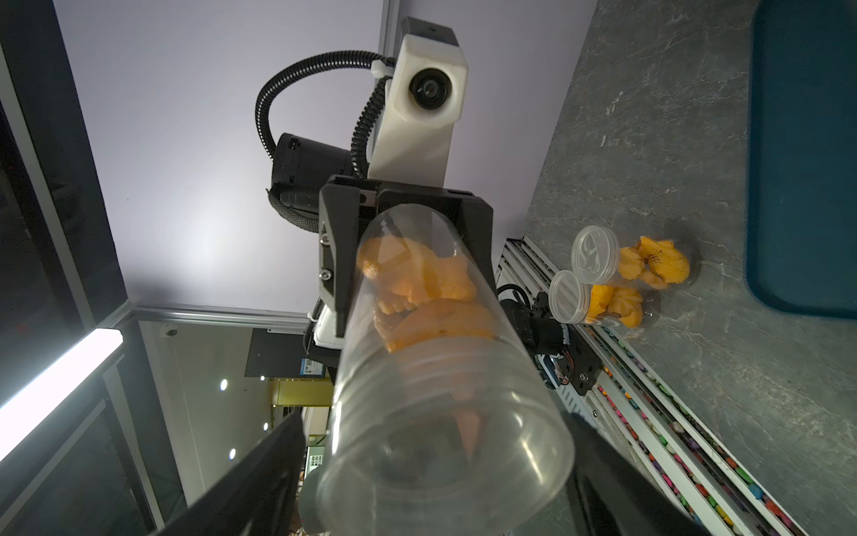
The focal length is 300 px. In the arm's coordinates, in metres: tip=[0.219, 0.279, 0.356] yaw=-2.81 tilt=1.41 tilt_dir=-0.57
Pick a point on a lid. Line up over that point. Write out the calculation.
Lid: at (596, 242)
Spot straight below the gripper: right of the image
Offset right in the image ≈ -0.144 m
Offset up in the image ≈ 0.168 m
Image right, in the arm's axes = (cos(yaw), sin(yaw)) = (cos(-2.81), sin(-2.81)) = (-0.946, -0.326)
Image up, in the arm's axes = (-sin(yaw), cos(yaw)) = (0.326, -0.946)
Move = offset right × image right + offset up × image up = -0.144 × (-0.946, -0.326) + 0.168 × (0.326, -0.946) = (0.191, -0.112) m
New position = tip + move = (0.219, 0.279) + (0.191, -0.112) = (0.410, 0.167) m
Length of the move = √(0.191² + (-0.112)²) = 0.221 m
Lined up before the move (within 0.02 m)? 0.221 ≥ 0.02, so no
